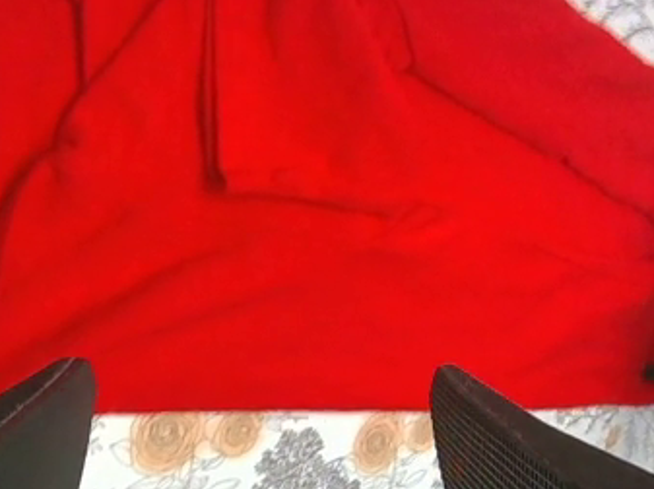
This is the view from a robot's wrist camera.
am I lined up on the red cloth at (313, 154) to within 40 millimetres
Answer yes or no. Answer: no
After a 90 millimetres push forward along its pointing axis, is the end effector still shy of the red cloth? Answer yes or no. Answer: yes
